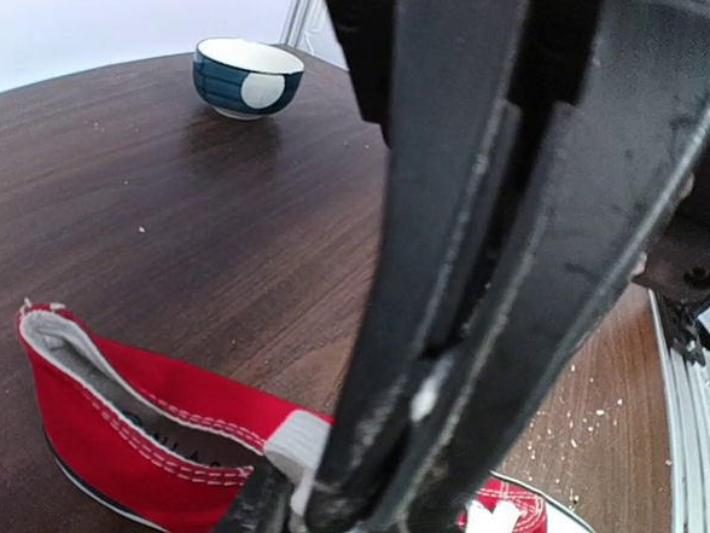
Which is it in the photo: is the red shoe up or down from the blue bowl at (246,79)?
down
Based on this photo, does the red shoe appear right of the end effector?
no
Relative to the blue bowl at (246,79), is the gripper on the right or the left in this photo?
right
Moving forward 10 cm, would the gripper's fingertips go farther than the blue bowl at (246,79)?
no
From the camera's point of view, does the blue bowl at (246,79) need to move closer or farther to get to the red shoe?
closer
